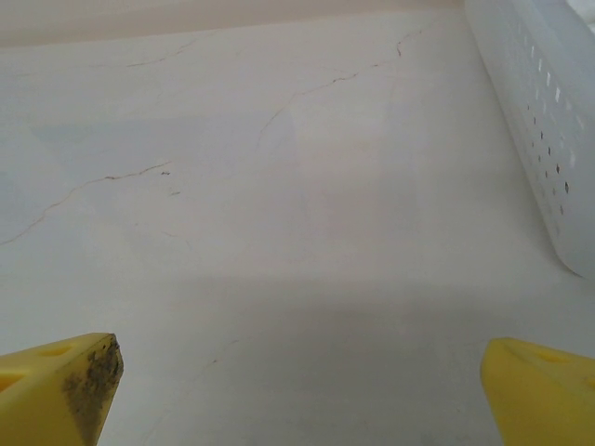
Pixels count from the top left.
[request] Estimate the distance between the camera and the point at (437, 430). Measure in centimeters. Just the number.
[reply] 13.6
[request] In terms of depth, which comes first from the camera: the point at (132, 57) or the point at (119, 319)?
[reply] point at (119, 319)
[request] Which is the closer of the two, the point at (173, 42) or the point at (558, 396)?
[reply] point at (558, 396)
[request] Camera-to-point at (94, 85) range? Measure in centimeters. Just the number.
[reply] 35.0
[request] Can you tell how far the point at (201, 68) is from the camera? Measure in centimeters. Just the number.
[reply] 34.0
